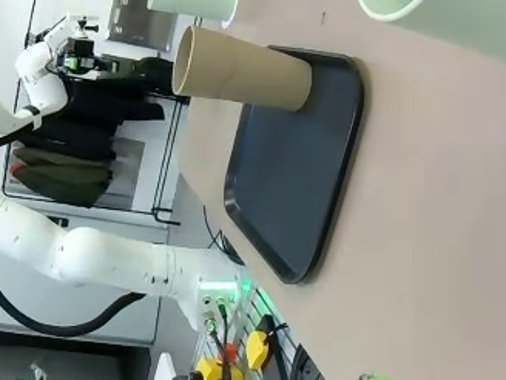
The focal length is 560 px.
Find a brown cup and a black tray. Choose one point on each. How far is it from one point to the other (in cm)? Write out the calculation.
Brown cup: pixel (215, 67), depth ≈ 61.8 cm
Black tray: pixel (290, 156), depth ≈ 69.6 cm
Offset across the image ≈ 13.5 cm
Depth offset = 69.6 - 61.8 = 7.8 cm
Straight-line distance = √(offset across the image² + depth offset²) = √(13.5² + 7.8²) = 15.6 cm
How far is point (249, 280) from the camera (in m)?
1.129
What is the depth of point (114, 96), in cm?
397.6
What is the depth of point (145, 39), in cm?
416.1
